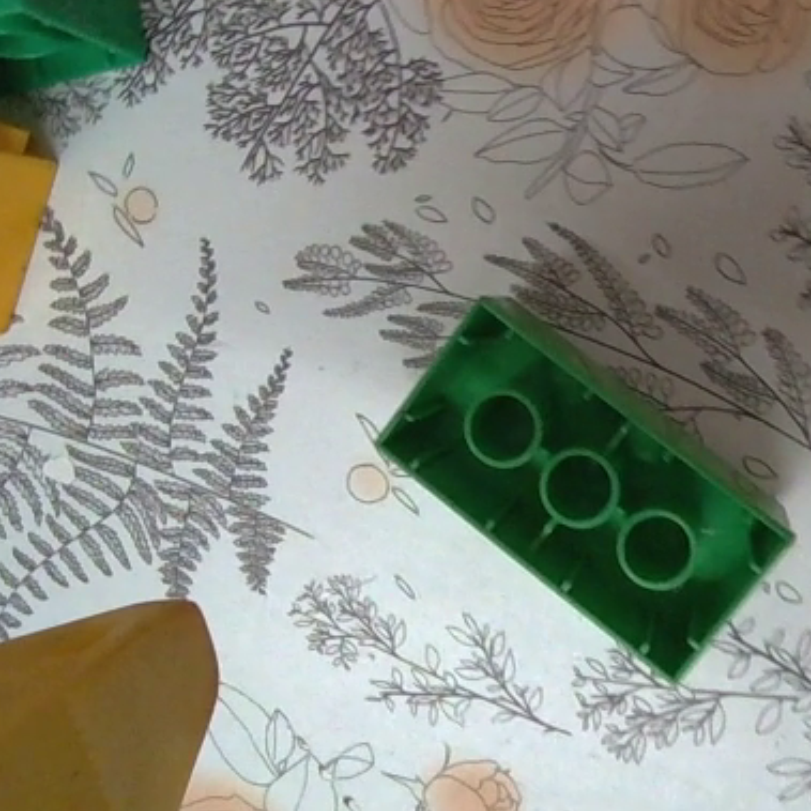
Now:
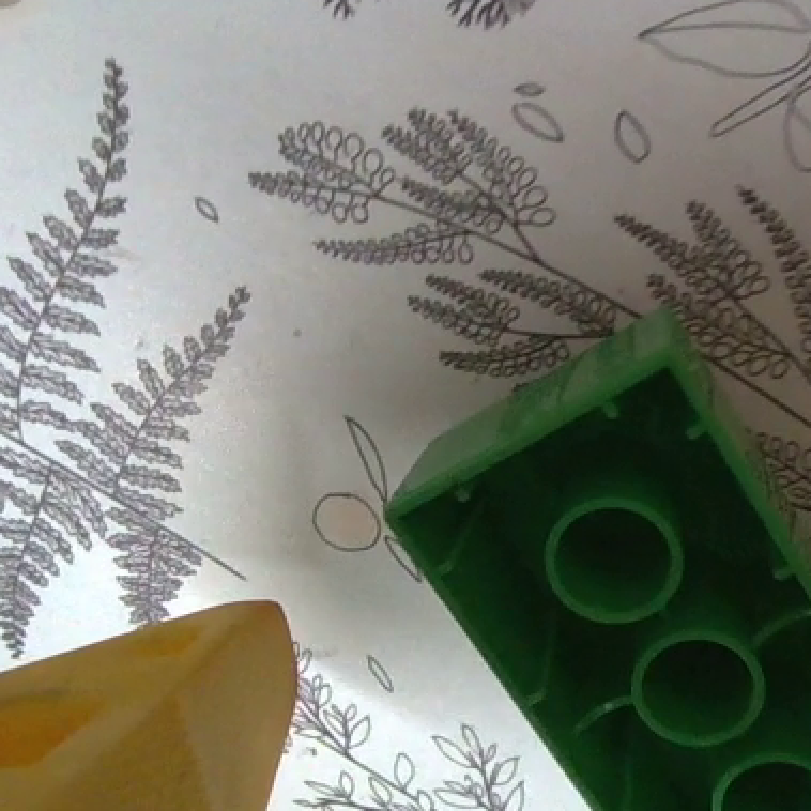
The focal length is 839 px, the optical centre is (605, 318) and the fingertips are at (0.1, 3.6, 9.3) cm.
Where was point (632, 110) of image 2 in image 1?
[480, 195]
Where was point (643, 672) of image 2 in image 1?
[545, 489]
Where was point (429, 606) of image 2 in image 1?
[427, 532]
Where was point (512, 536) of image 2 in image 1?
[450, 437]
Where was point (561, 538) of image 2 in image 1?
[471, 424]
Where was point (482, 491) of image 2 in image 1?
[425, 416]
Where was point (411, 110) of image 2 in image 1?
[363, 225]
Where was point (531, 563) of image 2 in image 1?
[464, 448]
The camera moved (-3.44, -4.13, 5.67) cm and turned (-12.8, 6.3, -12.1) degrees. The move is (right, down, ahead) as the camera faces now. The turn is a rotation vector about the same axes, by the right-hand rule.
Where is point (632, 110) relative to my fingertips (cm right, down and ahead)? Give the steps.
Match in image 1: (480, 195)
Lens distortion: small
With the camera's turn undone = (480, 195) rotated by (12.8, -6.3, 12.1) degrees = (425, -47)
Disparity in x = 425 - 632 = -207 px
Pixels from centre = 425 - 605 = -180 px
Depth = (focal length × move right - pixels from centre × move ahead) / disparity = (839 × (-3.44) - (-180) × 5.67) / (-207) = (-2886.16 - (-1020.6)) / (-207) = -1865.56 / (-207) = 9.0 cm
Right of the camera = (x - centre x) × depth / focal length = (632 - 605) × 9.0 / 839 = 0.3 cm
Down from the camera = (y - centre y) × depth / focal length = (110 - 318) × 9.0 / 839 = -2.2 cm
Offset = (right, down, depth) - fingertips = (0.3, -2.2, 9.0) - (0.1, 3.6, 9.3) = (0.2, -5.8, -0.3) cm
Is that point where the fingertips would close? no
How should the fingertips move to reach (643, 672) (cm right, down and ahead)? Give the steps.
Match in image 1: (545, 489)
Lens distortion: small
With the camera's turn undone = (545, 489) rotated by (12.8, -6.3, 12.1) degrees = (438, 276)
Disparity in y = 276 - 672 = -396 px
Pixels from centre = 276 - 318 = -42 px
Depth = (focal length × move down - pixels from centre × move ahead) / disparity = (839 × (-4.13) - (-42) × 5.67) / (-396) = (-3465.07 - (-238.14)) / (-396) = -3226.93 / (-396) = 8.1 cm
Right of the camera = (x - centre x) × depth / focal length = (643 - 605) × 8.1 / 839 = 0.4 cm
Down from the camera = (y - centre y) × depth / focal length = (672 - 318) × 8.1 / 839 = 3.4 cm
Offset = (right, down, depth) - fingertips = (0.4, 3.4, 8.1) - (0.1, 3.6, 9.3) = (0.3, -0.2, -1.2) cm
Is that point where the fingertips would close? yes
